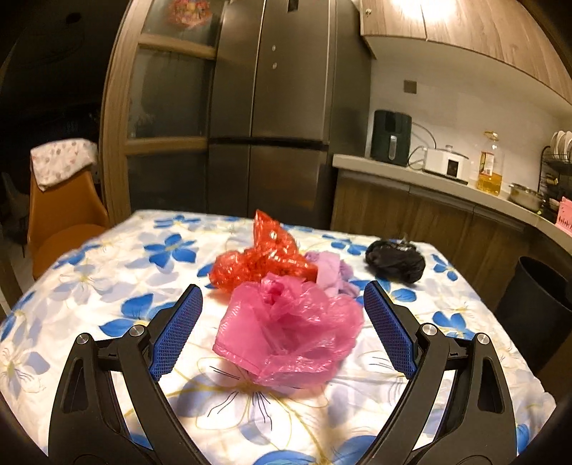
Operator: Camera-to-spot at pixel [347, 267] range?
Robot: The camera is separated from the spot at pixel [347, 267] by 26.6 cm.
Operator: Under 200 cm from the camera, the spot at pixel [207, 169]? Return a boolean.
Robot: true
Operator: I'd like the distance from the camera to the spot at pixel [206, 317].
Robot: Looking through the camera, the spot at pixel [206, 317] is about 19.4 cm away.
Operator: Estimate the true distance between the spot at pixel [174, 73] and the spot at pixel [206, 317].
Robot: The straight-line distance between the spot at pixel [174, 73] and the spot at pixel [206, 317] is 126.8 cm.
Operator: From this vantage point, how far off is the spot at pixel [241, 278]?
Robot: The spot at pixel [241, 278] is at a depth of 21.7 cm.
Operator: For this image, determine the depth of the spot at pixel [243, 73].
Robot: The camera sees the spot at pixel [243, 73] at a depth of 86.2 cm.
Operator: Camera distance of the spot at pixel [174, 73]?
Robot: The distance from the camera to the spot at pixel [174, 73] is 86.3 cm.
